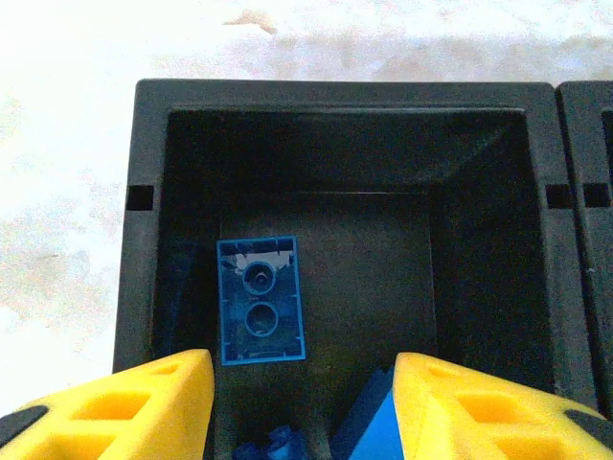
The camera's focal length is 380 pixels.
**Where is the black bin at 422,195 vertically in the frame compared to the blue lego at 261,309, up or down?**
up

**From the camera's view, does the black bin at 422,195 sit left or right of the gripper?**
right

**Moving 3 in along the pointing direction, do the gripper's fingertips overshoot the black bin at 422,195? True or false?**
false

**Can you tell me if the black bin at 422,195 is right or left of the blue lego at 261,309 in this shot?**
right

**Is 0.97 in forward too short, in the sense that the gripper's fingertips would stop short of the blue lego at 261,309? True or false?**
true

